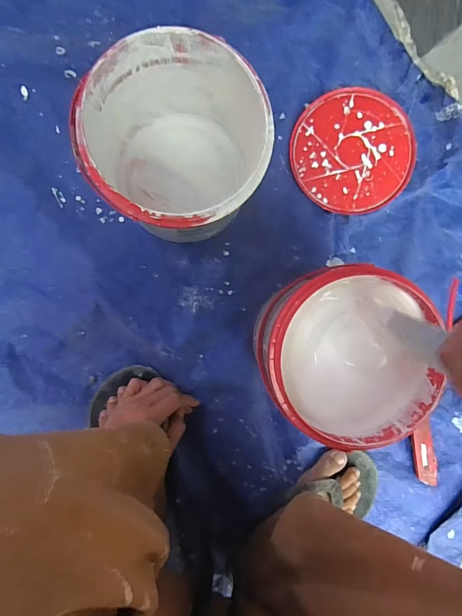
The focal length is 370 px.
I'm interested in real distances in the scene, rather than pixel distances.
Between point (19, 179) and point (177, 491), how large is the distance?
48.6cm

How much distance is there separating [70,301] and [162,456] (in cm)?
24.2

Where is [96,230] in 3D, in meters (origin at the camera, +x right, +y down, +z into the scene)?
(-0.188, -0.108, 0.514)

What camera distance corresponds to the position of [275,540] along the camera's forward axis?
17.44 inches

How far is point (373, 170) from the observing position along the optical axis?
539mm

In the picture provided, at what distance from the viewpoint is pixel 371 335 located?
42.5 centimetres

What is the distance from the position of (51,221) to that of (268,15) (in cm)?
42.2

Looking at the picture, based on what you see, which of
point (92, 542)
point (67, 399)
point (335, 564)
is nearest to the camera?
point (92, 542)

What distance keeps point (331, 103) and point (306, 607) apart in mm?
610

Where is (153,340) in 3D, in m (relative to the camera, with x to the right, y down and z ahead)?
(-0.107, 0.045, 0.506)

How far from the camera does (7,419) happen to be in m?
0.514

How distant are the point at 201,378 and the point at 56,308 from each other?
8.68 inches

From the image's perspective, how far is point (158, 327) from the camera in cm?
51.0

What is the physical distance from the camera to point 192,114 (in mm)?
516

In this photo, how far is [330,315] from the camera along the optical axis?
0.429 metres

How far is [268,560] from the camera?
1.430ft

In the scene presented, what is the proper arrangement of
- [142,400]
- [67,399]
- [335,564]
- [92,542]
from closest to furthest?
[92,542], [335,564], [142,400], [67,399]

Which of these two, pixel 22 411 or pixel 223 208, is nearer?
pixel 223 208

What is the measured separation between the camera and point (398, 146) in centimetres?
53.7

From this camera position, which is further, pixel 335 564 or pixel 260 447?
pixel 260 447

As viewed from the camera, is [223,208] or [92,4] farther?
[92,4]

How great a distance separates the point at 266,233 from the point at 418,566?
0.408 m

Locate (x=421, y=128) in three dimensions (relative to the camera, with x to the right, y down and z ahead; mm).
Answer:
(286, -270, 555)
